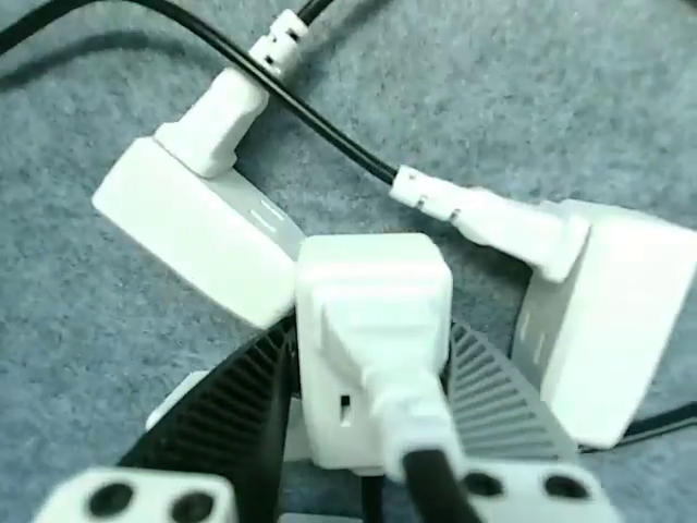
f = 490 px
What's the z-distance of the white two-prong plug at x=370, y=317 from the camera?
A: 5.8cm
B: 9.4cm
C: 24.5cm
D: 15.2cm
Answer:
B
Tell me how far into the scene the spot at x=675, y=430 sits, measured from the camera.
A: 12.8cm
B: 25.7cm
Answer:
A
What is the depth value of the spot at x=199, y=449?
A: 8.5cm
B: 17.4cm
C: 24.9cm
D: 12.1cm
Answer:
A
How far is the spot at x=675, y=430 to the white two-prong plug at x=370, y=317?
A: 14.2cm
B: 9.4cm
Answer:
B
